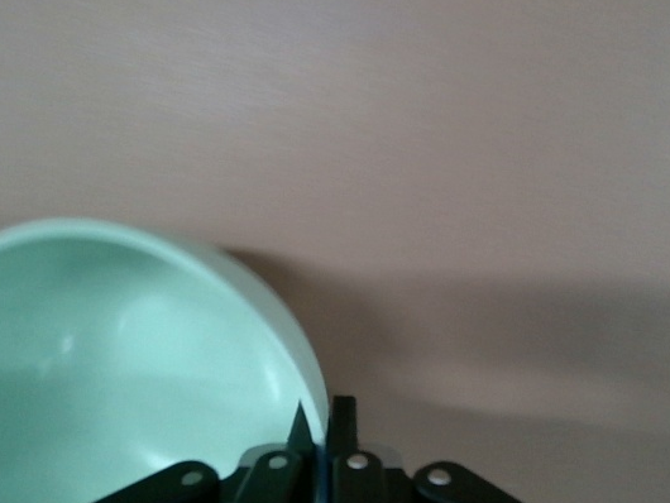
camera-to-pixel (92, 456) distance - 18 centimeters
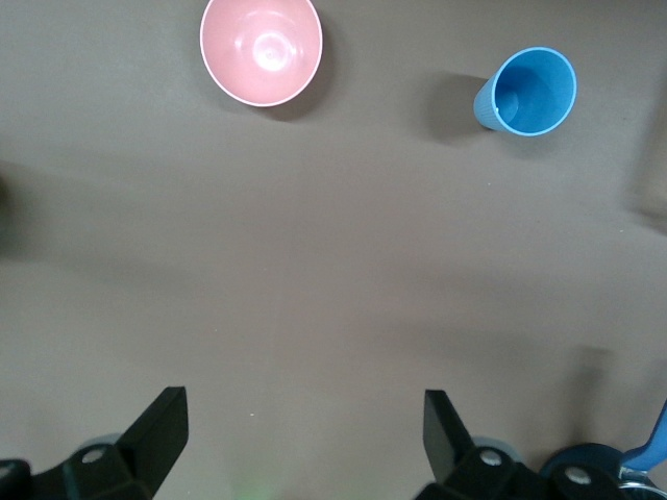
camera-to-pixel (186, 328) distance - 58 centimeters
